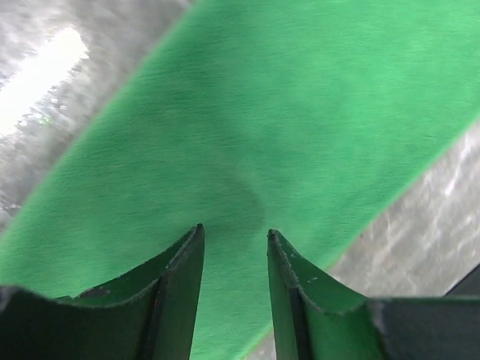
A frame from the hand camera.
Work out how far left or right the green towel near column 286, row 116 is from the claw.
right by 2.3 centimetres
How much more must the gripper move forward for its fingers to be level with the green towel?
roughly 4.5 centimetres
